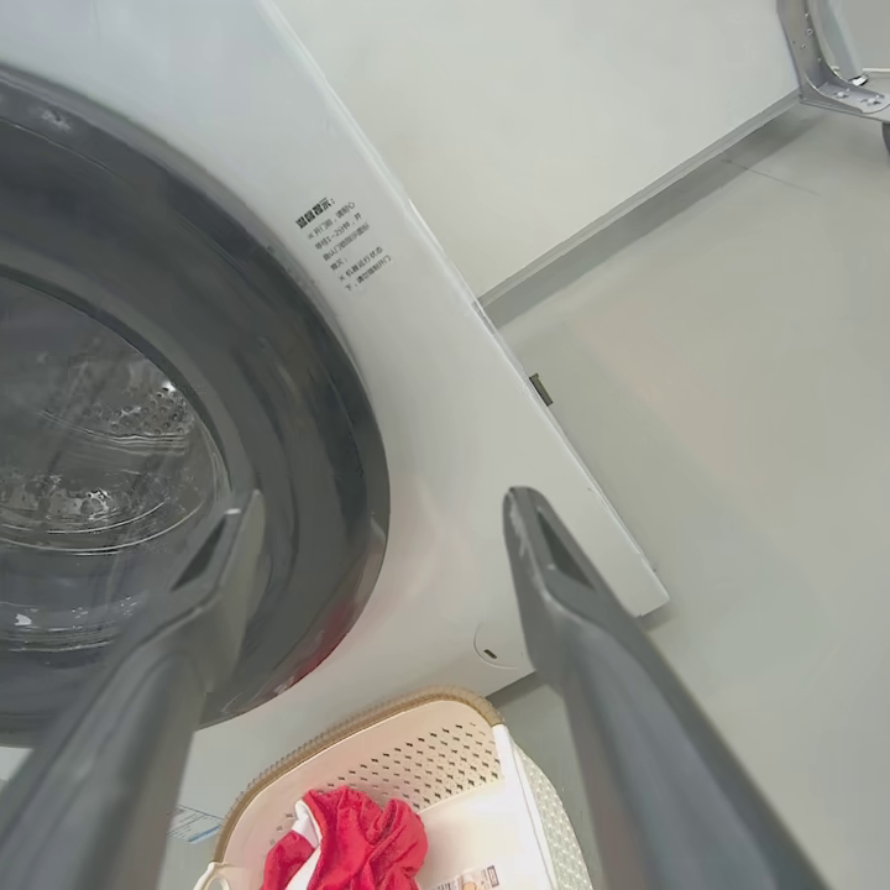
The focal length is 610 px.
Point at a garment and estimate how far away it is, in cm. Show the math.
Location: (351, 848)
Edges: (282, 838), (425, 838)
Apparent size = 425 − 282 = 143 px
Actual size ≈ 12.2 cm
Distance = focal length × actual size / apparent size = 610 × 12.2 / 143 = 52.0 cm
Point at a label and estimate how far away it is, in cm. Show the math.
Location: (335, 226)
Edges: (317, 202), (371, 276)
Apparent size = √((371 − 317)² + (276 − 202)²) = 92 px
Actual size ≈ 4.5 cm
Distance = focal length × actual size / apparent size = 610 × 4.5 / 92 = 29.8 cm
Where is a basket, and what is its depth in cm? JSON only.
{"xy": [423, 752], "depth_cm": 48.2}
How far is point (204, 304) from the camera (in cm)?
30.8
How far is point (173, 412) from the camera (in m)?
0.39
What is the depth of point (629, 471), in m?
0.71
